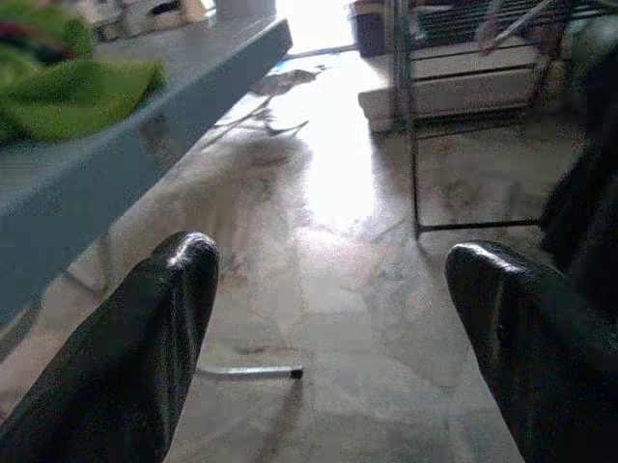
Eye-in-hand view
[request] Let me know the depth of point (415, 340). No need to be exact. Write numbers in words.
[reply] Nine hundred thirty-one millimetres.
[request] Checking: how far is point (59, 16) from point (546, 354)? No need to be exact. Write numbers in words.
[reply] Four hundred sixty-nine millimetres.
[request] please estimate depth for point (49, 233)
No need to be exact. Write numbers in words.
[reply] One hundred seventy-nine millimetres.
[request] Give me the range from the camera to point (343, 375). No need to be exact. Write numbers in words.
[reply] Eight hundred ninety-one millimetres.
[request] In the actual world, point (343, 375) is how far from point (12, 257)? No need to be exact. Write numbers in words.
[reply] Eight hundred seventeen millimetres.
